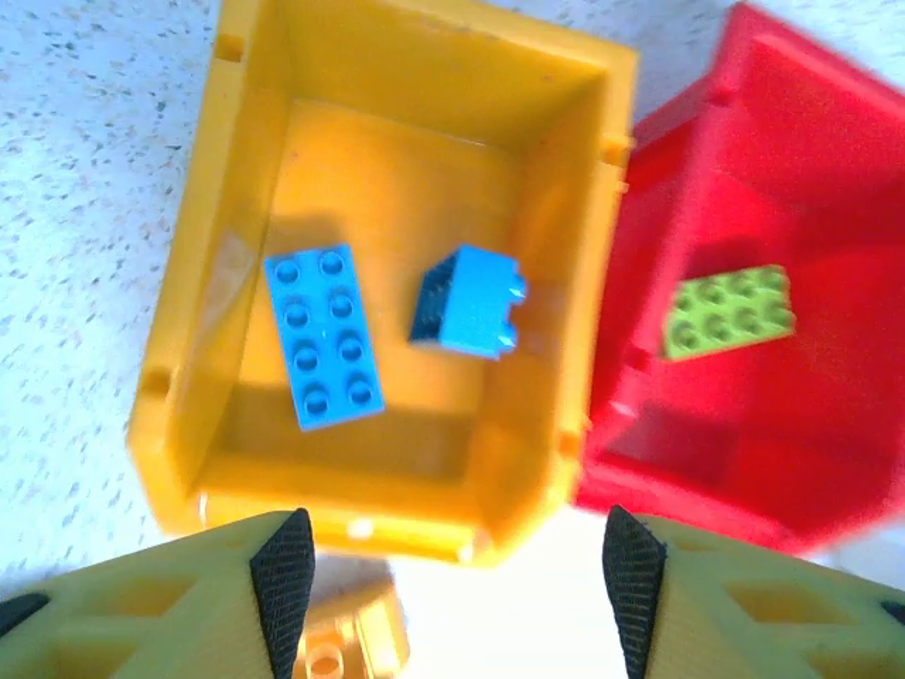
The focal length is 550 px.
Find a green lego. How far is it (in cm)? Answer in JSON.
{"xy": [728, 311], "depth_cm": 23.8}
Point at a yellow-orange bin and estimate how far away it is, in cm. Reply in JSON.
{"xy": [191, 354], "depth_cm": 14.5}
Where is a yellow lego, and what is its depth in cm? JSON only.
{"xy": [340, 644], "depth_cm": 20.2}
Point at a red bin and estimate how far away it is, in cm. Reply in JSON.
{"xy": [833, 154], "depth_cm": 21.9}
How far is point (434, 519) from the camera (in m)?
0.186
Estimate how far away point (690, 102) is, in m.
0.185
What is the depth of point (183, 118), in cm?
21.2
